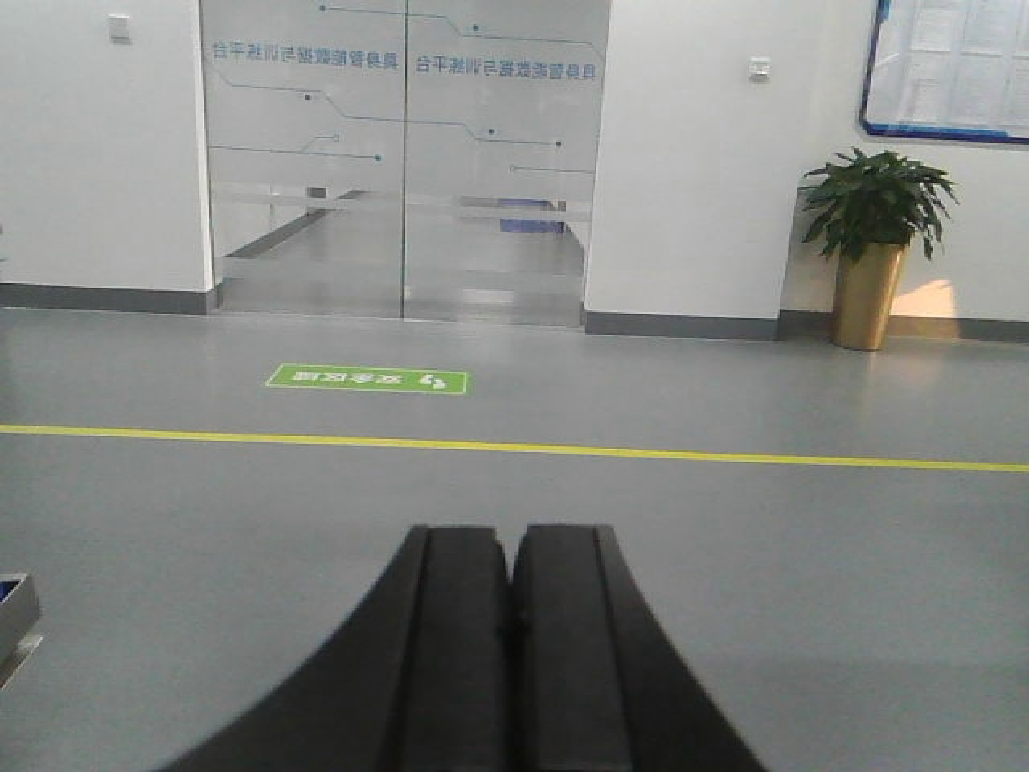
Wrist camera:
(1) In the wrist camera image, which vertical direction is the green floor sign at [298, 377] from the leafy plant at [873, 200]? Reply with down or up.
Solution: down
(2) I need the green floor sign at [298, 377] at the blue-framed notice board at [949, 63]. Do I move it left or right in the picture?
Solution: right
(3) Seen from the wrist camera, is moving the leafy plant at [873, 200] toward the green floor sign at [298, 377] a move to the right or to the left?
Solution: left
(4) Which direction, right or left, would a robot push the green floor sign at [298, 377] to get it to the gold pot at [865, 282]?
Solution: right
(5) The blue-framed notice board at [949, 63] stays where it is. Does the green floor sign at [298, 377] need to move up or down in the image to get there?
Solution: up
